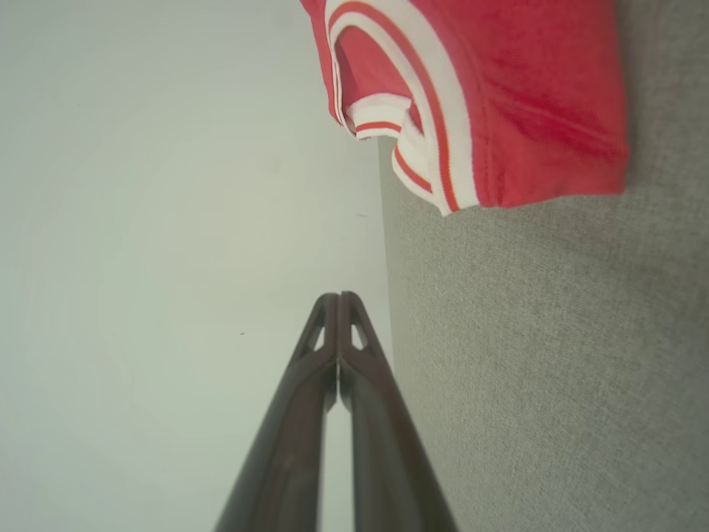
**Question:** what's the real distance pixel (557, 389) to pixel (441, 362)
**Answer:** approx 13.6 cm

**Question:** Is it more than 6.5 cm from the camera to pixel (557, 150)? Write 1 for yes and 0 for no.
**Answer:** 1

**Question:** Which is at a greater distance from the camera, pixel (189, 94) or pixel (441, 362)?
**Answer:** Pixel (189, 94) is further.

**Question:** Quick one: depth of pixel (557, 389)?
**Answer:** Somewhere near 16.6 cm.

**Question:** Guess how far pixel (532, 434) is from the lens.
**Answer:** It's about 18.8 cm away.

